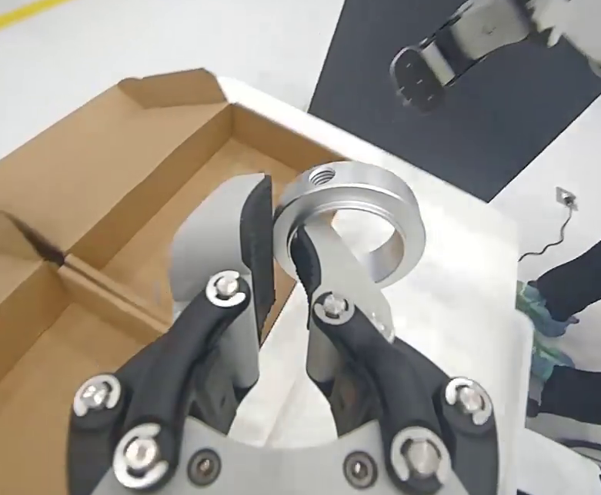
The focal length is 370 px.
Operator: Say the depth of the surface at x=15, y=121. (in centimeters) Just the number.
Robot: 131.2
Operator: If you stretched a string from the surface at x=46, y=265 straight to the surface at x=311, y=261, how long would it be? (in centimeters) Just the number.
Robot: 34.5
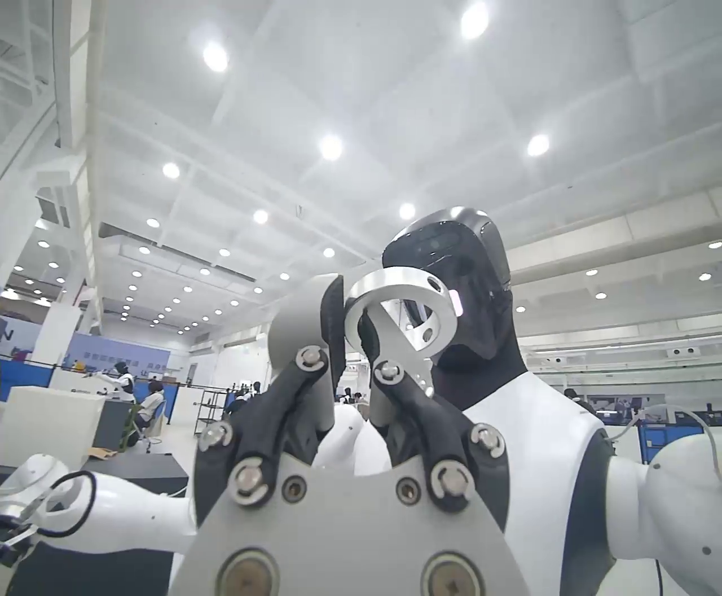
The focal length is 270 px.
Operator: Say the depth of the surface at x=544, y=78. (in centimeters) Just the number.
Robot: 323.2
Operator: If you stretched a string from the surface at x=537, y=314 straight to the surface at x=629, y=139, how long would it be? (in centimeters) Just the number.
Robot: 419.5
